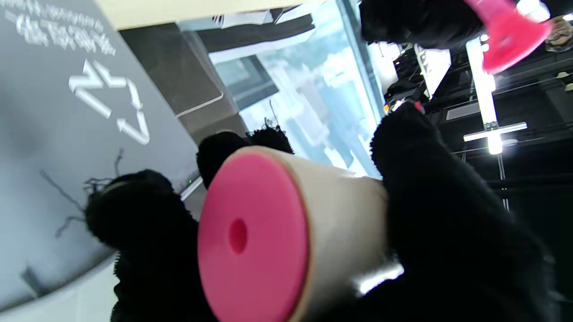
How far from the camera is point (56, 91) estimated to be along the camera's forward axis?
0.175 m

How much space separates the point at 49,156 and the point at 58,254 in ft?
0.203

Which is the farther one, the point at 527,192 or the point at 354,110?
the point at 527,192

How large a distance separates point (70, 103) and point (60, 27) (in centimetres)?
7.9

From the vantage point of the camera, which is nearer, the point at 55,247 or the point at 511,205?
the point at 55,247

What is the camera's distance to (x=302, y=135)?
738 millimetres

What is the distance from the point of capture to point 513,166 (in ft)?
9.469

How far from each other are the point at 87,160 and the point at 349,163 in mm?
813

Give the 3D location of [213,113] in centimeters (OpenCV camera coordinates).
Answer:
(-14.5, -11.5, 54.7)

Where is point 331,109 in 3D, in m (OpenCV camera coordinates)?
(0.191, -0.202, 0.894)

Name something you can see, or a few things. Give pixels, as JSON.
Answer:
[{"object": "pink end cap", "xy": [253, 236]}]

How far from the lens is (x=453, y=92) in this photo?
475.4 cm

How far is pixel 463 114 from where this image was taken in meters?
4.239

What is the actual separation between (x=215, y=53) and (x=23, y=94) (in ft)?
1.642

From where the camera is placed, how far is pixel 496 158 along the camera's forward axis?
3079 mm

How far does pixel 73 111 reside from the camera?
0.593ft

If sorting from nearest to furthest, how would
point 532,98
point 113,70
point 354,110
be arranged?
point 113,70 < point 354,110 < point 532,98

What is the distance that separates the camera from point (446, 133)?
406.9 centimetres
